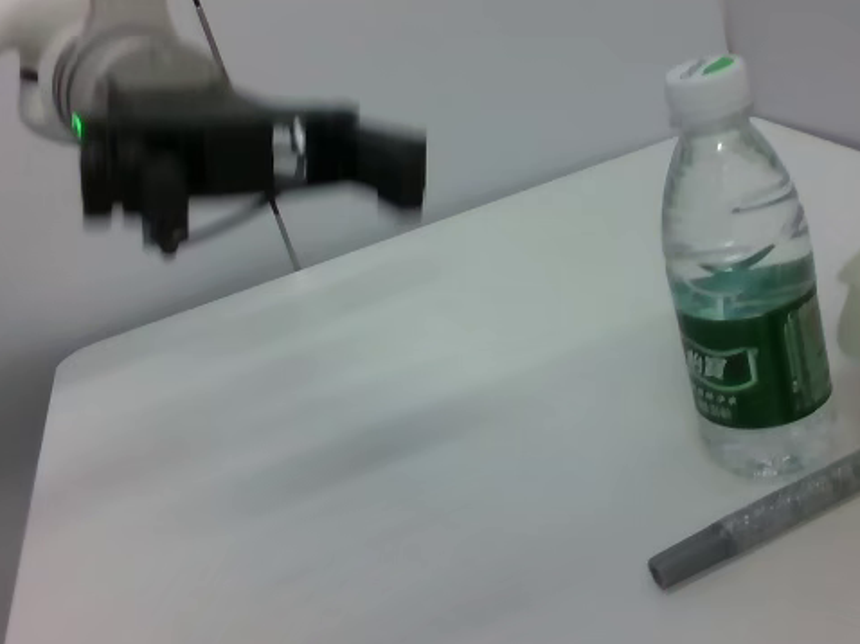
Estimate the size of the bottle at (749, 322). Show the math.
True size ≈ 17.9 cm
Edges: (706, 60), (775, 476)
Apparent size = sqrt((775 - 706)^2 + (476 - 60)^2) = 422 px
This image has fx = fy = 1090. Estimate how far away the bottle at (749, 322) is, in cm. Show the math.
Distance = focal length * true size / apparent size = 1090 * 17.9 / 422 = 46.2 cm
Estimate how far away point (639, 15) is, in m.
0.880
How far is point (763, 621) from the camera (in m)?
0.399
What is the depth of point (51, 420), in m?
0.730
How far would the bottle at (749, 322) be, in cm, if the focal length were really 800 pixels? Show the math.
Distance = focal length * true size / apparent size = 800 * 17.9 / 422 = 33.9 cm
